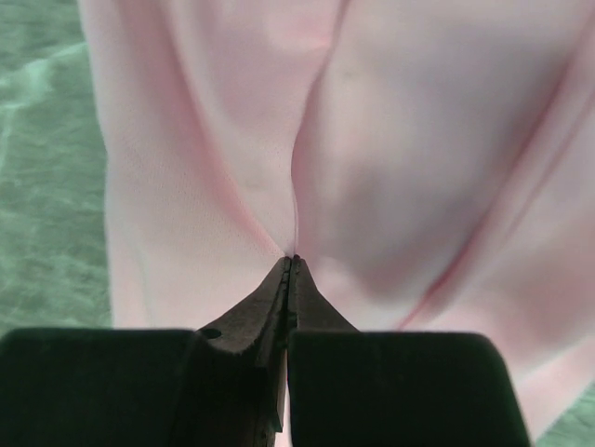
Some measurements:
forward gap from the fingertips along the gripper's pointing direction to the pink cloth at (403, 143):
0.03 metres
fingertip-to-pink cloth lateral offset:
Right by 0.04 metres
